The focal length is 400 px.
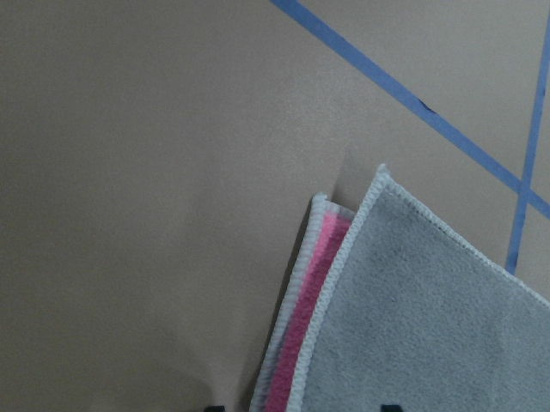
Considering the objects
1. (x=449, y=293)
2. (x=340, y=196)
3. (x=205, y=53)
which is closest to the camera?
(x=205, y=53)

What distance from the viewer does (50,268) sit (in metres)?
0.135

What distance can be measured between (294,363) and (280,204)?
0.067 m

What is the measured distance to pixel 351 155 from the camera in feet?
0.647

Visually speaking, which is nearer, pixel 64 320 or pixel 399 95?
pixel 64 320

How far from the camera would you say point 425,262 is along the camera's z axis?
8.18 inches

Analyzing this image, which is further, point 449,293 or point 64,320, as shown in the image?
point 449,293

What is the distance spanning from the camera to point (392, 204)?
0.658 feet

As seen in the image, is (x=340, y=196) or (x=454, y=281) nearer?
(x=340, y=196)

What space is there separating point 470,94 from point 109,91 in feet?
0.686

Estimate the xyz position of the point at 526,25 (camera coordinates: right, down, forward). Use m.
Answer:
(0.182, -0.132, 0.287)

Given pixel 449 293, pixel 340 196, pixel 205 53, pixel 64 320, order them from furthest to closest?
pixel 449 293, pixel 340 196, pixel 205 53, pixel 64 320

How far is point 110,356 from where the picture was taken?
140 mm

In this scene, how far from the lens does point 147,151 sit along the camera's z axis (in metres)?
0.154

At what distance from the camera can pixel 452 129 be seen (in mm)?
235

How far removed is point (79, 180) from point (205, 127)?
53 millimetres

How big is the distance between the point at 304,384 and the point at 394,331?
0.054 m

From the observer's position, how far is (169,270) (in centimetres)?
15.2

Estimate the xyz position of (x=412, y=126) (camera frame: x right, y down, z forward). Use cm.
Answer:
(7.5, -4.5, 22.0)

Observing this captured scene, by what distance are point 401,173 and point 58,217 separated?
16.0 centimetres

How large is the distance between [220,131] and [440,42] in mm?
157

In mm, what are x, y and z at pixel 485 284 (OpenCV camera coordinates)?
(121, 44, 228)

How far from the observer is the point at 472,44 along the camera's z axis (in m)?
0.254
